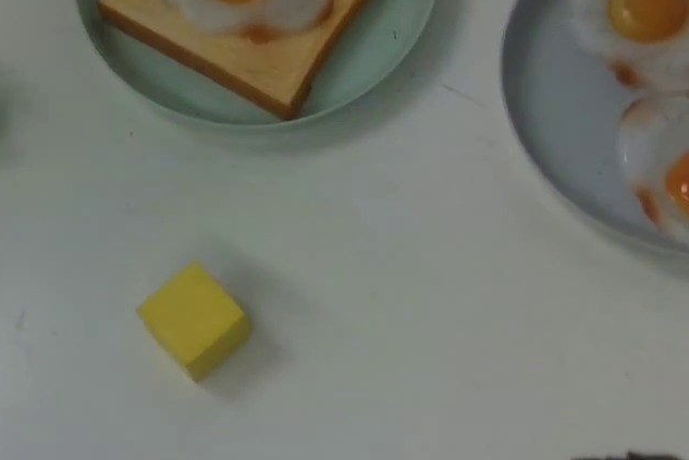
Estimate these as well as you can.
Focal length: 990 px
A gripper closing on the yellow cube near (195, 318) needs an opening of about 0.043m.
